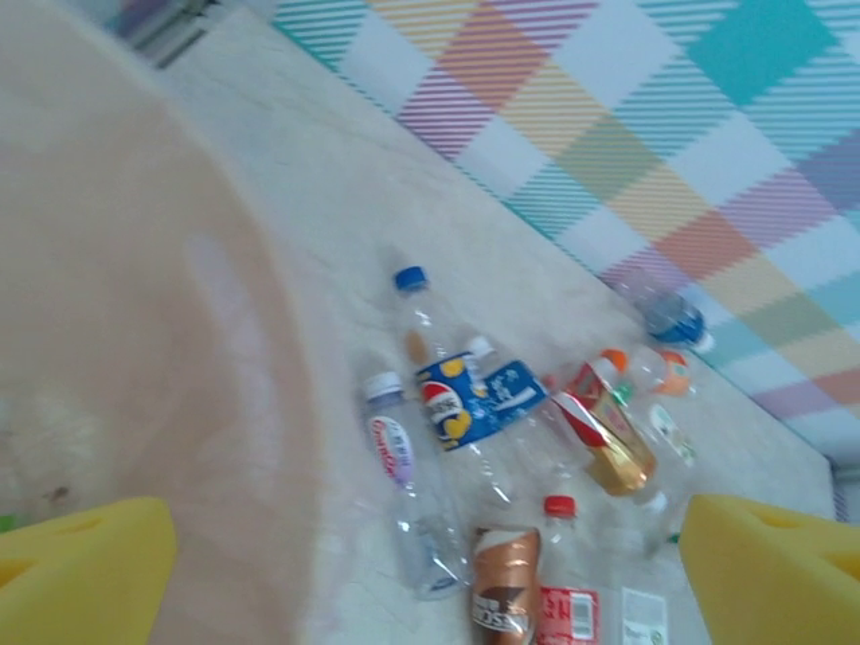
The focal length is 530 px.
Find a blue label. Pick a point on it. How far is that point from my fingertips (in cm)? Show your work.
Where the fingertips would meet: at (426, 523), depth ~ 9.3 cm
Blue label: at (518, 390), depth ~ 49.6 cm
Ahead = object depth - fingertip depth = 49.6 - 9.3 = 40.3 cm
Right of the fingertips ~ 8.9 cm
Down from the fingertips ~ 2.7 cm
Distance = sqrt(ahead**2 + right**2 + down**2) = sqrt(40.3**2 + 8.9**2 + 2.7**2) = 41.4 cm
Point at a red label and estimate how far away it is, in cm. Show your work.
Location: (571, 610)
Edges: (542, 616), (598, 616)
Size in pixels = 598 - 542 = 56 px
Actual size ~ 4.9 cm
Depth = focal length * actual size / size in pixels = 530 * 4.9 / 56 = 46.4 cm
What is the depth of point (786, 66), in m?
0.476
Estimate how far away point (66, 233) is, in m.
0.188
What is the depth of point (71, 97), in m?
0.152
